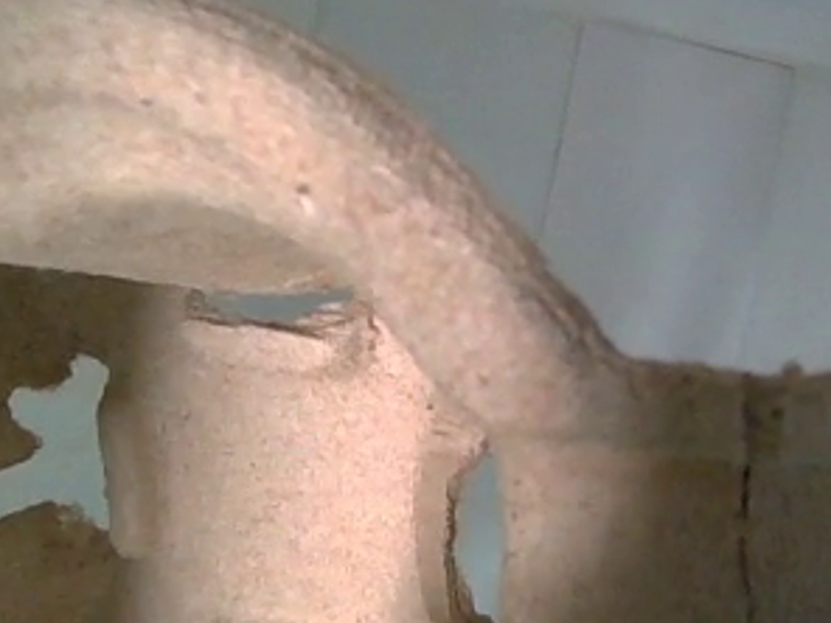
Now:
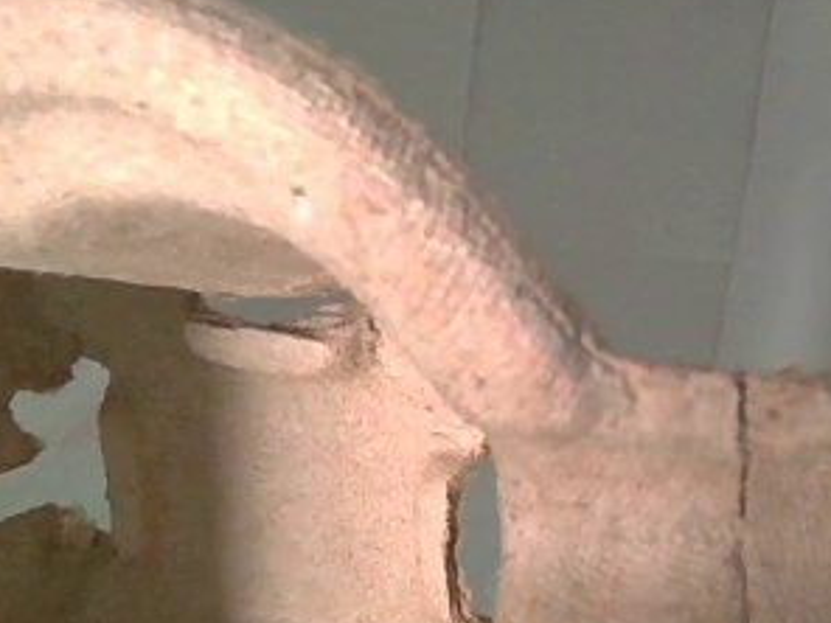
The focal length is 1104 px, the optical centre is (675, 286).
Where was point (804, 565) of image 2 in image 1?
moved
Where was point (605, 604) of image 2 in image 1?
moved
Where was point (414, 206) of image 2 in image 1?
moved
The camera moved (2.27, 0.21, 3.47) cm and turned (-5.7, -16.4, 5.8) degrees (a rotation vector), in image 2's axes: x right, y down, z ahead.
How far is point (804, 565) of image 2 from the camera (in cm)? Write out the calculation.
Same point in image 1: it moved, so can't triangulate
Depth ≈ 6.4 cm
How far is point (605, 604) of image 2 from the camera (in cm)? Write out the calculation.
Same point in image 1: it moved, so can't triangulate
Depth ≈ 6.5 cm
